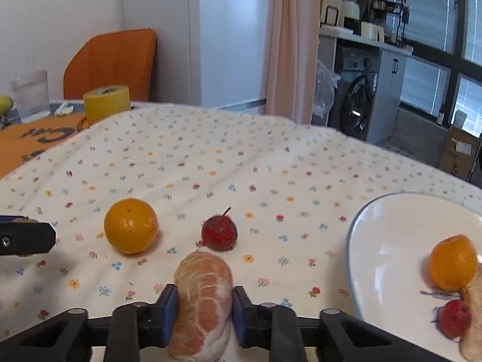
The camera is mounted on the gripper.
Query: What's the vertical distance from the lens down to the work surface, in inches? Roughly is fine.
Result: It's 6 inches up.
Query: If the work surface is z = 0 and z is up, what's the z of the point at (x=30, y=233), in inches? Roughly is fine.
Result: Its height is 2 inches.
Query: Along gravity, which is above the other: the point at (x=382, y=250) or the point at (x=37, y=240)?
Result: It's the point at (x=37, y=240).
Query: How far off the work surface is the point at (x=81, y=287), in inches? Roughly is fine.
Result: Its height is 0 inches.
